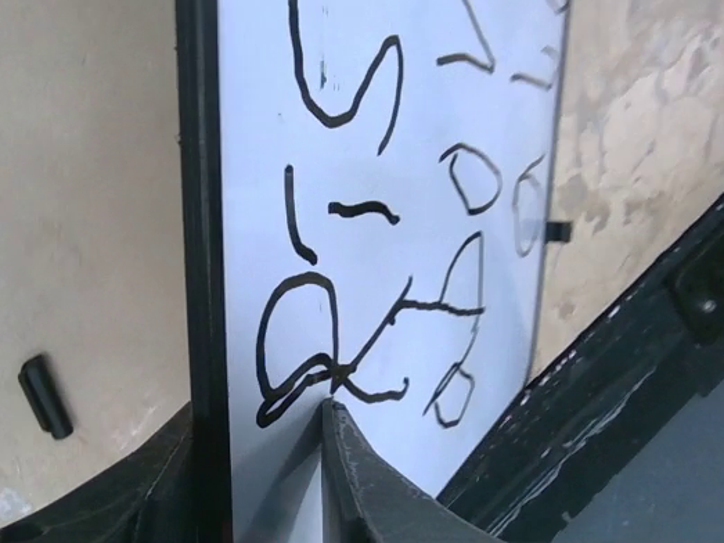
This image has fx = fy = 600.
Question: The black stroke at [330, 119], left of the hand or right of it? Use a full sentence.
Answer: Relative to my fingers, the black stroke at [330, 119] is on my right.

Question: How far is it from the fingertips to the board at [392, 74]? Use a full sentence.
Answer: The gap between the jaw tips and the board is about 3.7 in.

Question: remaining fingertip advance to the black stroke at [330, 119]? Use a full sentence.
Answer: The axial distance from the jaws to the black stroke at [330, 119] is 1.6 in.

